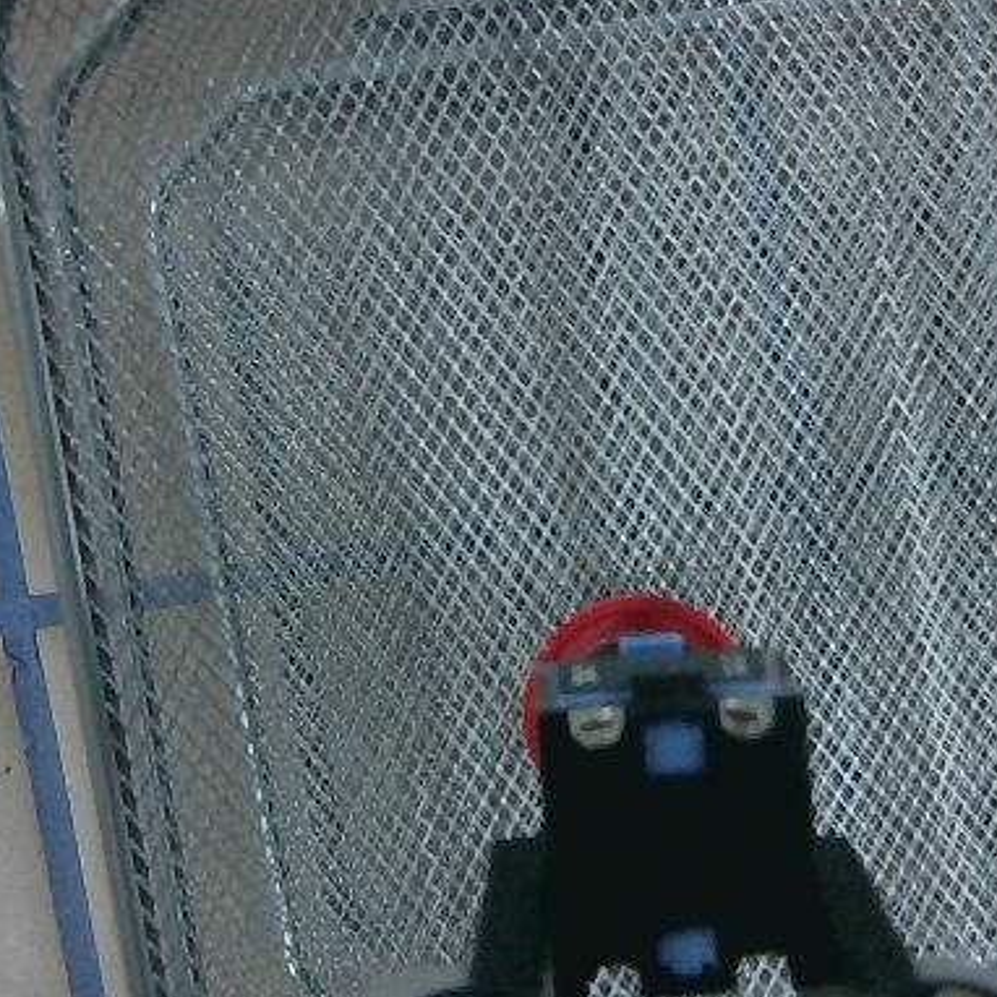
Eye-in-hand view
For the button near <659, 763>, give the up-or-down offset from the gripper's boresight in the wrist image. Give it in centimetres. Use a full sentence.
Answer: Looking through the wrist camera, the vertical separation between the gripper's forward line and the button near <659, 763> is 2.9 cm up.
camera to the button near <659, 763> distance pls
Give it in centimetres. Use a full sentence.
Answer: Relative to the camera, the button near <659, 763> sits at a depth of 13.2 cm.
